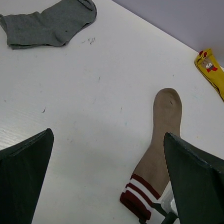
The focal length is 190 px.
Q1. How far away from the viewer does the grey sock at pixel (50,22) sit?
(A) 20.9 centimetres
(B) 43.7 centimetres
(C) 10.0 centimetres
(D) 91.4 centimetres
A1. B

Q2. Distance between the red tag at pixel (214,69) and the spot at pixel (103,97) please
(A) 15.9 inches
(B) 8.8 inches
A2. A

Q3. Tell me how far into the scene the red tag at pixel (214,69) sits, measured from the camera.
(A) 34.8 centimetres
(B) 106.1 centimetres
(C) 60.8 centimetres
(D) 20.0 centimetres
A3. C

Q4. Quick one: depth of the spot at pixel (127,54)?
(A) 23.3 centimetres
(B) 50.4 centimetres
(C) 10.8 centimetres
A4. B

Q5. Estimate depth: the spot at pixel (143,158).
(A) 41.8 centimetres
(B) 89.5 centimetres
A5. A

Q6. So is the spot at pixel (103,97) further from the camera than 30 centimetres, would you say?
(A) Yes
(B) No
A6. A

